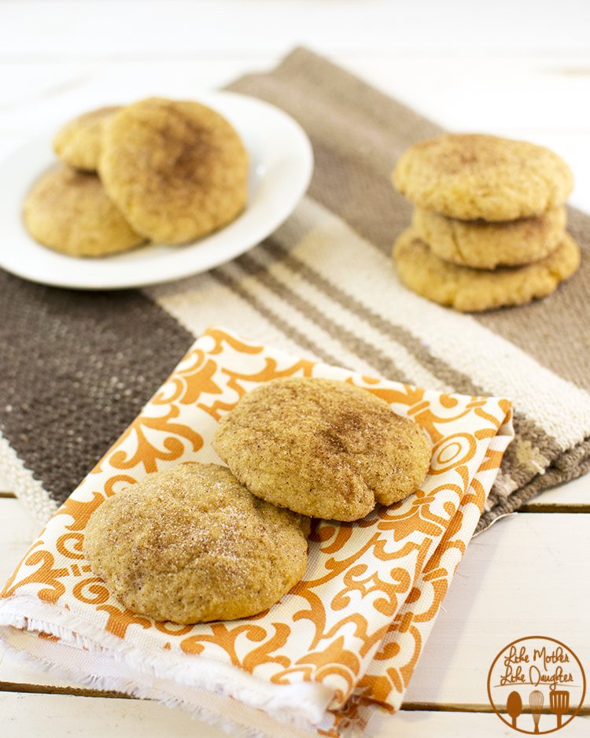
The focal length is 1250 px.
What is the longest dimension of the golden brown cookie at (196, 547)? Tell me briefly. My estimate is 73 mm.
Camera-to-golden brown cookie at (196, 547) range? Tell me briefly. 408 mm from the camera.
